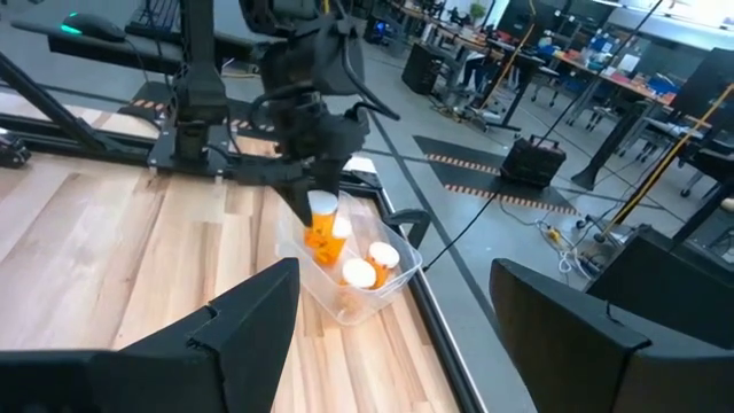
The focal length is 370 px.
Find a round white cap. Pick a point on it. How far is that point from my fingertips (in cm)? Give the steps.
Where the fingertips would meet: at (400, 271), depth: about 10.9 cm
Round white cap: at (358, 271), depth: about 49.7 cm
Ahead = object depth - fingertip depth = 49.7 - 10.9 = 38.8 cm
Right of the fingertips: about -1.8 cm
Down from the fingertips: about 6.6 cm
Total distance = sqrt(ahead^2 + right^2 + down^2) = sqrt(38.8^2 + (-1.8)^2 + 6.6^2) = 39.4 cm
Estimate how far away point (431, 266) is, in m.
2.06
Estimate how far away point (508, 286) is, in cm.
9.6
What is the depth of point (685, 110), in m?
2.57
